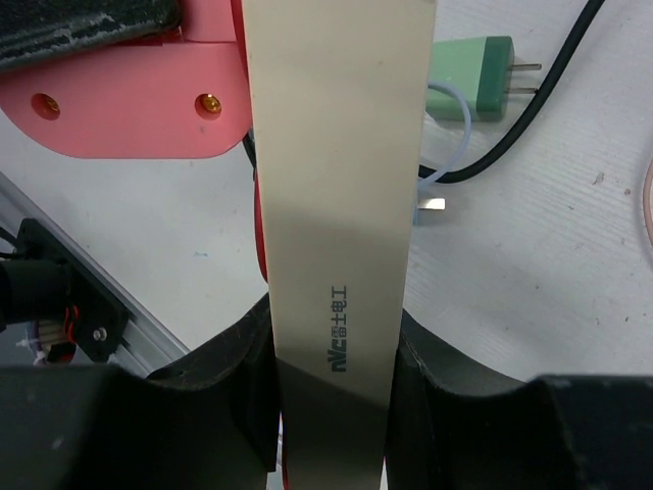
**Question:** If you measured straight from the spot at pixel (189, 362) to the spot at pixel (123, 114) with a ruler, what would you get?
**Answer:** Around 5.5 centimetres

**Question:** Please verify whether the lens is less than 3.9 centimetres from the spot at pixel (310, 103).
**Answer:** No

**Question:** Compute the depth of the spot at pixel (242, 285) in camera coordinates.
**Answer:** Around 33.2 centimetres

